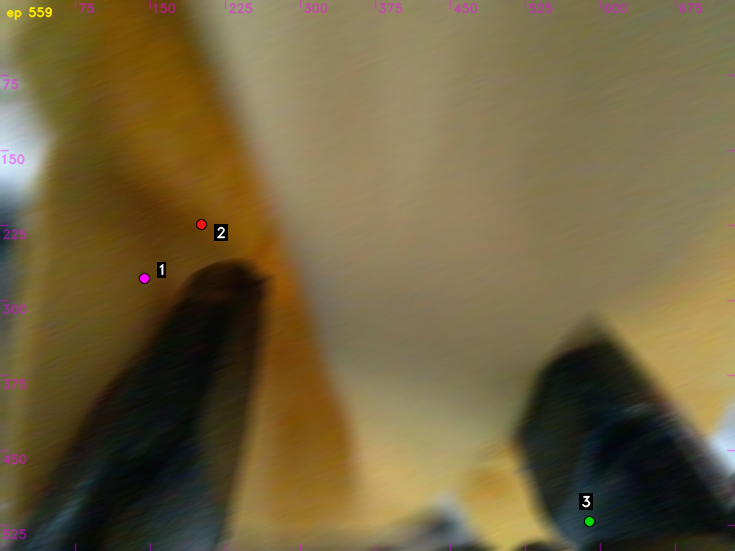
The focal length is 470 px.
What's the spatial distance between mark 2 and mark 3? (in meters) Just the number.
0.076

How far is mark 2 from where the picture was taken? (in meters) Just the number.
0.082

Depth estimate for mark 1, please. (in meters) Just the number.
0.074

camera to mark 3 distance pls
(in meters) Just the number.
0.064

